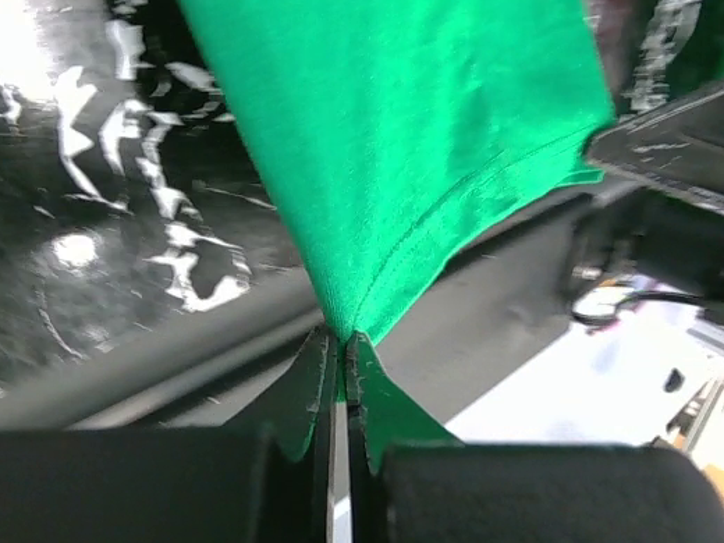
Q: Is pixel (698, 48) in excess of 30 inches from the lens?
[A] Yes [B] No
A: B
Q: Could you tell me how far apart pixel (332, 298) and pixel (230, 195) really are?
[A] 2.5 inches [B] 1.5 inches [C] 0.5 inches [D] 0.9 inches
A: A
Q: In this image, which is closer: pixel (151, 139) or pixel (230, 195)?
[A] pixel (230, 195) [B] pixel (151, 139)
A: B
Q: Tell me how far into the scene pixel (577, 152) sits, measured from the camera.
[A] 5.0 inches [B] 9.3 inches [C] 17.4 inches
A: B
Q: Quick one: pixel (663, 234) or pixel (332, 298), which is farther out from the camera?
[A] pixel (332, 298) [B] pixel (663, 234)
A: B
